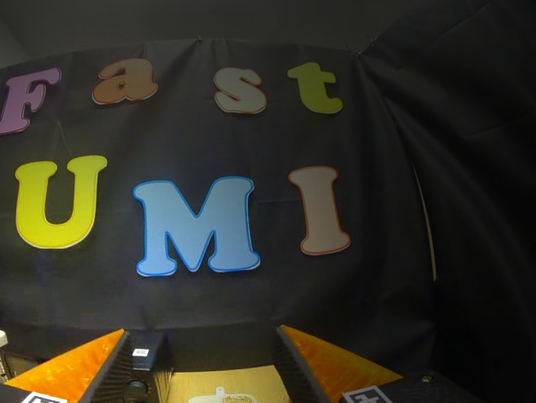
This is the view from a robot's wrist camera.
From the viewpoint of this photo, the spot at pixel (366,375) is 9.2 centimeters away.
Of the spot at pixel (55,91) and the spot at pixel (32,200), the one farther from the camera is the spot at pixel (55,91).
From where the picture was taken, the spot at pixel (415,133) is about 87.7 centimeters away.
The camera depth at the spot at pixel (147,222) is 69.5 centimeters.
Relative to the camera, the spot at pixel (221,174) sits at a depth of 78.6 centimeters.
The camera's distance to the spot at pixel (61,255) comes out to 60.5 centimeters.
